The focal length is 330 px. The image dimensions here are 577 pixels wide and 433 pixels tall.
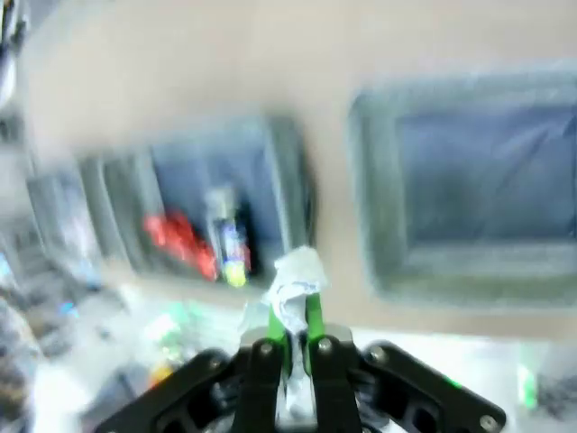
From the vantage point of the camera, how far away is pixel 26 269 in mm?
1626

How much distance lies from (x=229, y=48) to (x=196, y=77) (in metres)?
0.06

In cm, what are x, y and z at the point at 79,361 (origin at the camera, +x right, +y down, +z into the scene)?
(-44.2, 29.4, 56.3)

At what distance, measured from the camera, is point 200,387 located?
0.09 metres

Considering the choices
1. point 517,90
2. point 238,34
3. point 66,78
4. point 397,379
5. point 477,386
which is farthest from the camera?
point 66,78

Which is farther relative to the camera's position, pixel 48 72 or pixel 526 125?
pixel 48 72

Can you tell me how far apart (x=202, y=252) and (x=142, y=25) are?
1.184 ft

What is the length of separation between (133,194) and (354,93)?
1.174 ft

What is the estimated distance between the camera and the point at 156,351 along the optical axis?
2.596 feet

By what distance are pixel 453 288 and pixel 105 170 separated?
47.3 cm

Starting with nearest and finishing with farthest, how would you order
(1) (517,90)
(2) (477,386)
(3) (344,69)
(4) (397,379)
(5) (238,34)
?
(4) (397,379) < (1) (517,90) < (3) (344,69) < (5) (238,34) < (2) (477,386)

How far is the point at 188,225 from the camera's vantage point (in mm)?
469

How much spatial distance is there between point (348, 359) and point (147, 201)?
0.47m

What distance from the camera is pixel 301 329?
122 millimetres

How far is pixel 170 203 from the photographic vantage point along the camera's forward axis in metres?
0.49

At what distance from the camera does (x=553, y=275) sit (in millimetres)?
269

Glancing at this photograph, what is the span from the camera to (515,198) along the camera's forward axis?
290 millimetres

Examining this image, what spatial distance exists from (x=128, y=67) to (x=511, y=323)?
667 mm

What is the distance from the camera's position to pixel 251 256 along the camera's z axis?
44.8cm

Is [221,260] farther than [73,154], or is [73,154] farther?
[73,154]

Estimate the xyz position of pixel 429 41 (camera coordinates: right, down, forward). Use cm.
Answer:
(14.5, -18.5, 27.9)

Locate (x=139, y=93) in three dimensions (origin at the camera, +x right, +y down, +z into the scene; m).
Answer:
(-0.231, -0.203, 0.453)
